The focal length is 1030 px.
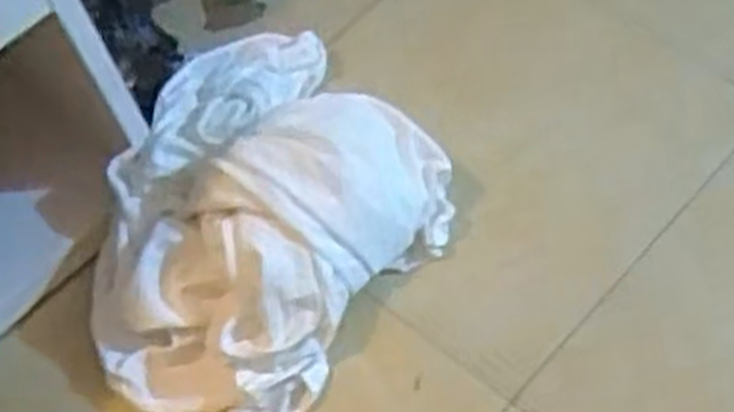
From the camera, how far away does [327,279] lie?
128.3 centimetres

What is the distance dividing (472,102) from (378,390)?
498 mm

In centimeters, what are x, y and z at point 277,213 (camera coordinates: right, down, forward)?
(-10.7, 1.0, 128.8)

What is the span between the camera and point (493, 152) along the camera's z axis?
148.6cm

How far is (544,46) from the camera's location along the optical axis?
1.58m

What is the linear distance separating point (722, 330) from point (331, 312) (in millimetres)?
493

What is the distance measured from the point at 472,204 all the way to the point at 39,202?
22.74 inches

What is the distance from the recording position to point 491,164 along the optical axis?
1.47 metres

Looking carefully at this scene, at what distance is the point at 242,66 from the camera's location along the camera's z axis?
1482mm

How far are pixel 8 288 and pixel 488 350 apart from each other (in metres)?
0.66

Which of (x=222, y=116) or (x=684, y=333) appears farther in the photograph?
(x=222, y=116)

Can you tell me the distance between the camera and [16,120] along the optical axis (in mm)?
1399

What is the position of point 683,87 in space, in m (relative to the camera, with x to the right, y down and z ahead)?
(0.468, -0.177, 1.500)

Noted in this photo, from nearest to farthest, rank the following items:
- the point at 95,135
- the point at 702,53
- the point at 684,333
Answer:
1. the point at 684,333
2. the point at 95,135
3. the point at 702,53

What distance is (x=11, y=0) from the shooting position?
3.764 feet

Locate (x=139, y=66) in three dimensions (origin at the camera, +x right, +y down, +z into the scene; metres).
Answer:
(-0.342, -0.210, 1.667)

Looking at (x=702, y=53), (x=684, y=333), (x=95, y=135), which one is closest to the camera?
(x=684, y=333)

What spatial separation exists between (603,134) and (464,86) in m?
0.23

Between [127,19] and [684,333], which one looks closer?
[684,333]

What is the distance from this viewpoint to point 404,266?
53.96 inches

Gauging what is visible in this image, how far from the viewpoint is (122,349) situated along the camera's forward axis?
1359 mm

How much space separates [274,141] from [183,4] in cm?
47.6
